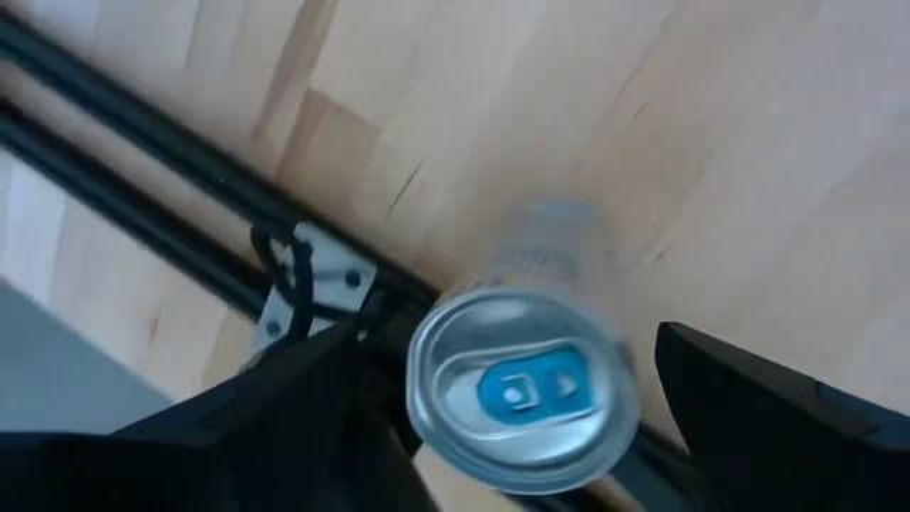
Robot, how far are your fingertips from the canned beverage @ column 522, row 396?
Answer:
14 millimeters
